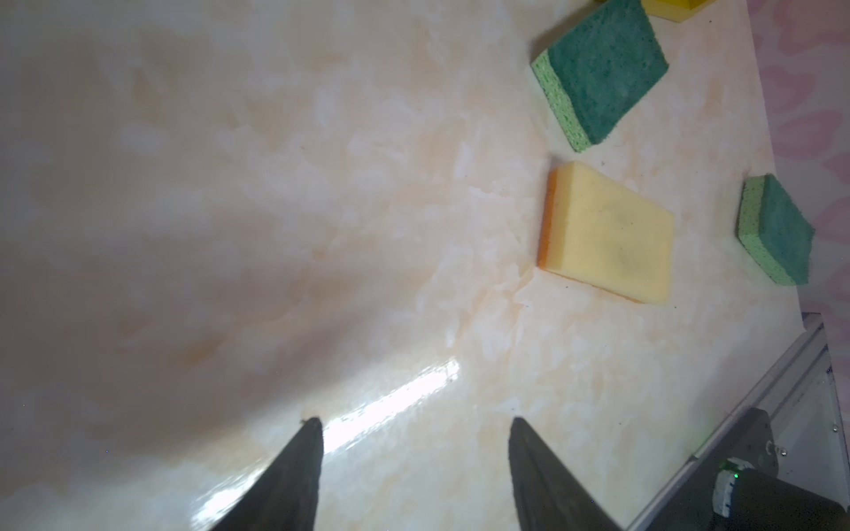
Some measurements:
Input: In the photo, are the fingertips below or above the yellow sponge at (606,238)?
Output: In the photo, the fingertips are below the yellow sponge at (606,238).
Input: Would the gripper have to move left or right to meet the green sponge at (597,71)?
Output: Confirmed: right.
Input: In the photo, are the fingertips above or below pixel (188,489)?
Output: In the photo, the fingertips are above pixel (188,489).
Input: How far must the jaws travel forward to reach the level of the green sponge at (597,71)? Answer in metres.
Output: I'd say 0.180 m.
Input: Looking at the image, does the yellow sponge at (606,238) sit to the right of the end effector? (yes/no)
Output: yes
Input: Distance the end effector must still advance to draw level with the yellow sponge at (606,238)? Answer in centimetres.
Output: Something like 12.5 cm.
